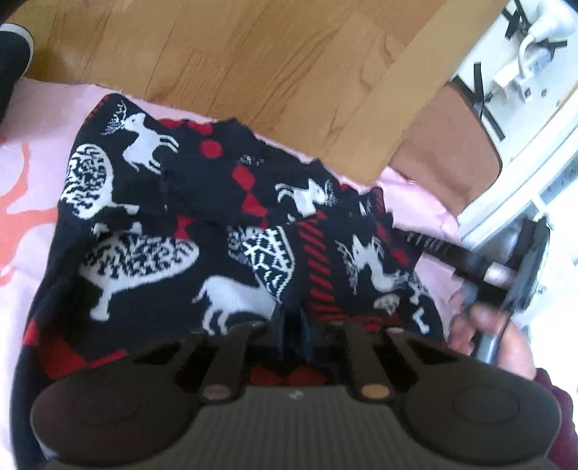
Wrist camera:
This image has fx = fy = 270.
1. Pixel (496,423) — depth? Answer in millimetres. Number only.
37
2. Pixel (481,89) — depth? Answer in millimetres. Number only.
313
3. Pixel (445,56) — depth? Answer in millimetres. Number only.
262
